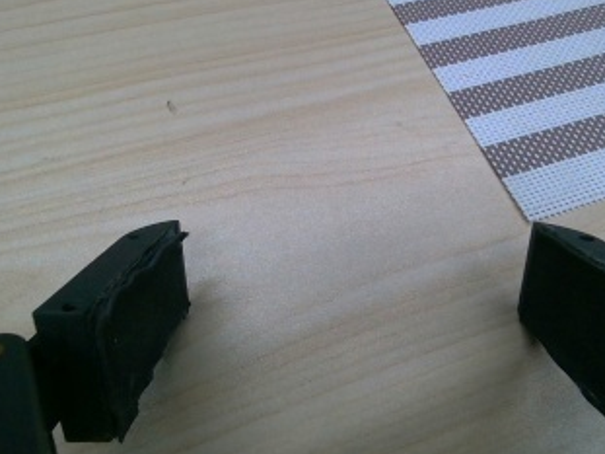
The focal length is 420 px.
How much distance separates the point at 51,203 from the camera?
0.12 m

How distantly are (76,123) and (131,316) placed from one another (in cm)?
8.9

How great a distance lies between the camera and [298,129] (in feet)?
0.41

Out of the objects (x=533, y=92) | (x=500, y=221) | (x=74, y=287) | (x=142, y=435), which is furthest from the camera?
(x=533, y=92)

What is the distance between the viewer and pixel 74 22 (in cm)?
15.1

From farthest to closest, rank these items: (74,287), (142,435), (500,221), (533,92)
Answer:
(533,92)
(500,221)
(142,435)
(74,287)

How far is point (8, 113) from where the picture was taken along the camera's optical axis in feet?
0.43

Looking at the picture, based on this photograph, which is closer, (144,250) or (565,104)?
(144,250)

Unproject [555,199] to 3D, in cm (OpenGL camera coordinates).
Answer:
(6.9, 0.7, -11.2)

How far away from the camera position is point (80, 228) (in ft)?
0.37

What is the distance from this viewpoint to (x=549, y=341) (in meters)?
0.09

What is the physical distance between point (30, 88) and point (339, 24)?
0.343 ft

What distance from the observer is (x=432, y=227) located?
11.0cm

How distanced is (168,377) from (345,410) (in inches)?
1.57

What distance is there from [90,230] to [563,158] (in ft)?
0.44

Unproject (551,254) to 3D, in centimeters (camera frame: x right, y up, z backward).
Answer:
(4.6, -0.5, -7.6)

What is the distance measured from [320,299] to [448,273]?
0.107ft

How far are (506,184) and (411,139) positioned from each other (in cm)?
3.0

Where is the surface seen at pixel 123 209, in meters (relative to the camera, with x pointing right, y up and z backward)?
(-0.048, 0.005, -0.115)

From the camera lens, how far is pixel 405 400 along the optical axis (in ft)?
0.30

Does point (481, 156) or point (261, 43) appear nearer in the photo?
point (481, 156)

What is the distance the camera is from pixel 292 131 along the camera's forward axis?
0.413 ft
